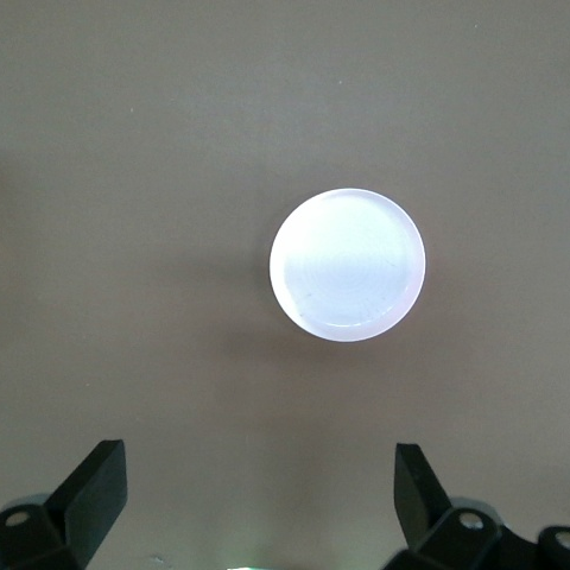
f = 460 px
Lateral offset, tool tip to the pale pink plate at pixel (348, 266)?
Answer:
0.080 m right or so.
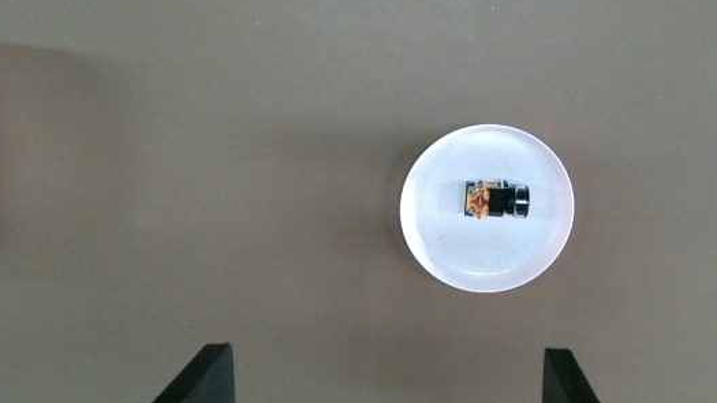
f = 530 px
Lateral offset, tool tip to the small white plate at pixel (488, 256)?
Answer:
0.082 m right or so.
